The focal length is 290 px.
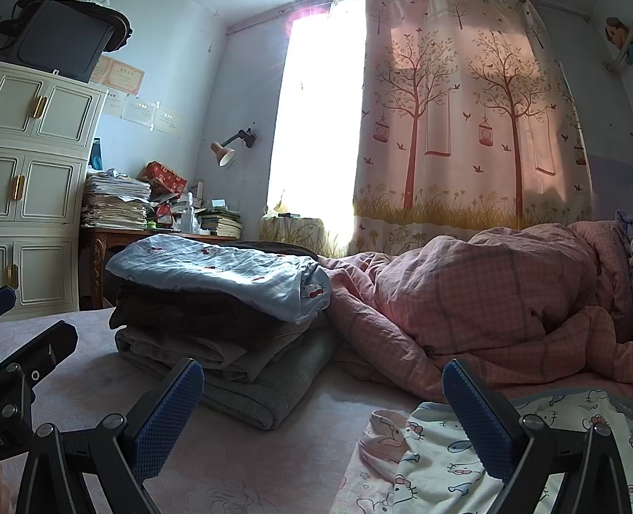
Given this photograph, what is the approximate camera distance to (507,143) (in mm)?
1048

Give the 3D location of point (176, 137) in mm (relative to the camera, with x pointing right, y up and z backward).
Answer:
(-959, 829, -1684)

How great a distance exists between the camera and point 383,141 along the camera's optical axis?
131.0 cm

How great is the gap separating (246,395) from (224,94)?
215.3 centimetres

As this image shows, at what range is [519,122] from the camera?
1.028 meters

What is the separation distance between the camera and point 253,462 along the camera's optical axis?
19.9 cm

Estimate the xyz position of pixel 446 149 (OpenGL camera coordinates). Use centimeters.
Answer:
(59.5, 50.8, -117.1)

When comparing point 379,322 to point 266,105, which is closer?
point 379,322

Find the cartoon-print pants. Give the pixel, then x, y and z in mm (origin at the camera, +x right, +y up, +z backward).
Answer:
[435, 489], at (90, -175, -150)

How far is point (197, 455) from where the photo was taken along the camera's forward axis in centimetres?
19.2

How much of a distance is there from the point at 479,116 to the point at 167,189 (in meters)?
1.677

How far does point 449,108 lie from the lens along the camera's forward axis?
45.12 inches

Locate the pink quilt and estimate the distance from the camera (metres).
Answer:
[488, 298], 0.323 metres

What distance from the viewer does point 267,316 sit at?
1.026 feet

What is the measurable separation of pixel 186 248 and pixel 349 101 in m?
1.336

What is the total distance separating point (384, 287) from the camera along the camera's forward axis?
50.7 centimetres

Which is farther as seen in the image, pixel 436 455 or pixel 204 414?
pixel 204 414

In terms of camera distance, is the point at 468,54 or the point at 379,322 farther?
the point at 468,54

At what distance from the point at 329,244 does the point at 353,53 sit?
1.155m
